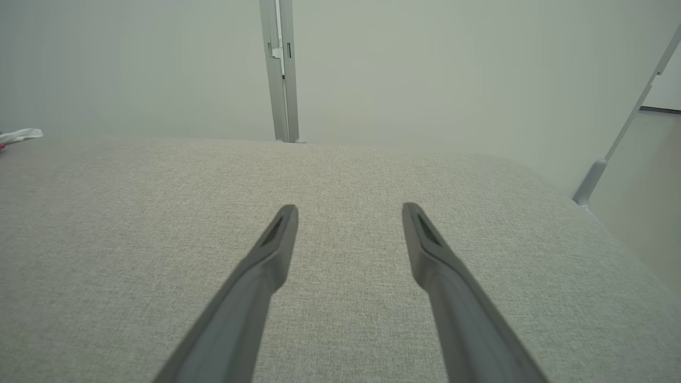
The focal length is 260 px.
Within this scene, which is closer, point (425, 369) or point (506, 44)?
point (425, 369)

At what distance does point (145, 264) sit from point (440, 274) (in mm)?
253

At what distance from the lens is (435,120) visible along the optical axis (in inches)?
29.86

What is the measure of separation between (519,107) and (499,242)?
63.9 cm

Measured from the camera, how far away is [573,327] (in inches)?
7.78

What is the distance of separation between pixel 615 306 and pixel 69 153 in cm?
71.9

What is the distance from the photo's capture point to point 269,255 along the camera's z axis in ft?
0.26

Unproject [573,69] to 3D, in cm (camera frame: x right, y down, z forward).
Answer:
(61.6, -31.9, 66.0)

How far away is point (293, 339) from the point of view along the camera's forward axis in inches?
7.25

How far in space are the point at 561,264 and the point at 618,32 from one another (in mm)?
756

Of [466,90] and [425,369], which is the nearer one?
[425,369]

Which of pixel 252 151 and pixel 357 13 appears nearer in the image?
pixel 252 151

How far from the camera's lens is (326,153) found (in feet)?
1.43

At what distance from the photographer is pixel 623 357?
180 mm

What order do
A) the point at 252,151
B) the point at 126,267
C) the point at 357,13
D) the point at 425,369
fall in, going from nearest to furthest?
the point at 425,369 → the point at 126,267 → the point at 252,151 → the point at 357,13

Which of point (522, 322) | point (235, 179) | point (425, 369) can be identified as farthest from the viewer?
point (235, 179)

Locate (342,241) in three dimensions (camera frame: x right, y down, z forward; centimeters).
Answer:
(0.3, 5.0, 25.8)

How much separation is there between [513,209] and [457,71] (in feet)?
1.67

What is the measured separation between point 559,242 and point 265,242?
32.6 cm

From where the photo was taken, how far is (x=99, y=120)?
2.609ft

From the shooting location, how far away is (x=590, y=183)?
81.7 cm

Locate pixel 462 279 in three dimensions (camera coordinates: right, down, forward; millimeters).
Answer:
(33, 24, 71)

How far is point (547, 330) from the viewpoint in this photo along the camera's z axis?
7.68 inches
